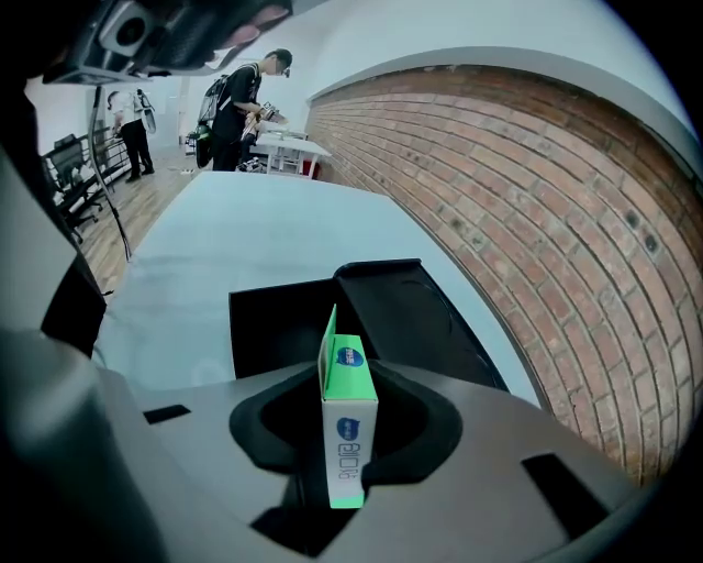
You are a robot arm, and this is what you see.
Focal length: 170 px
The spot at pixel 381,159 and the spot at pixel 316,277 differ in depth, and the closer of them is the spot at pixel 316,277.
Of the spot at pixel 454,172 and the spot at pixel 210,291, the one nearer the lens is the spot at pixel 210,291.
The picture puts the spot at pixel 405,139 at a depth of 62.5 cm.
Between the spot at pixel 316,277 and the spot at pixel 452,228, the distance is 50.0 cm.
